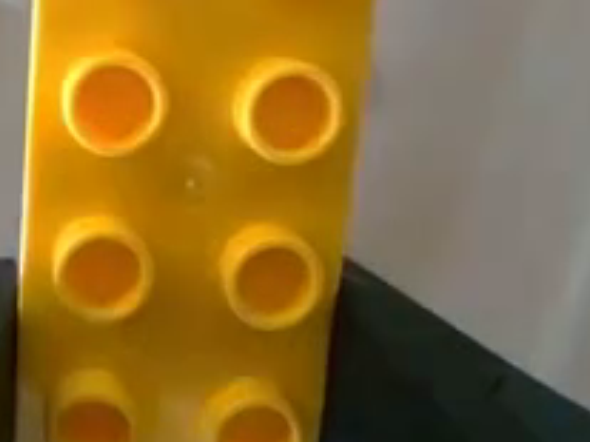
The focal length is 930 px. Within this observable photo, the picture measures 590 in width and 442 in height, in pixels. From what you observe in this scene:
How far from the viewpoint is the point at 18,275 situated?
0.095 m

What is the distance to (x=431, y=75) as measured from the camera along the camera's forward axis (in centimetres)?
18.2

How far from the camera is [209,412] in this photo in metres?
0.092

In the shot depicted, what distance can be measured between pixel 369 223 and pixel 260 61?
0.318ft

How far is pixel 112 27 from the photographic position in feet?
0.273

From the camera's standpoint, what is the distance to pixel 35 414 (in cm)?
9.0

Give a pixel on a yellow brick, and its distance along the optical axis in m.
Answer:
(198, 152), 0.087 m

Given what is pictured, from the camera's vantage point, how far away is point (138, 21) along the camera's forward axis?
8.3 centimetres

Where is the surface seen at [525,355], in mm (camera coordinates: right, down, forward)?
(39, 24, 182)

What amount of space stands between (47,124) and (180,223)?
0.016 meters

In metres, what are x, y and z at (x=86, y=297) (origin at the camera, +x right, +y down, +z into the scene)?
(-0.020, 0.007, 0.087)

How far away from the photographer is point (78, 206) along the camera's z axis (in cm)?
8.6

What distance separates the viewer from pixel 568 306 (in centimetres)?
18.2

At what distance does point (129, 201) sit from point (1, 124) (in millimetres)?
99

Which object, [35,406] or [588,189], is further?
[588,189]

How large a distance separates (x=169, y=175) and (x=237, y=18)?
0.016m
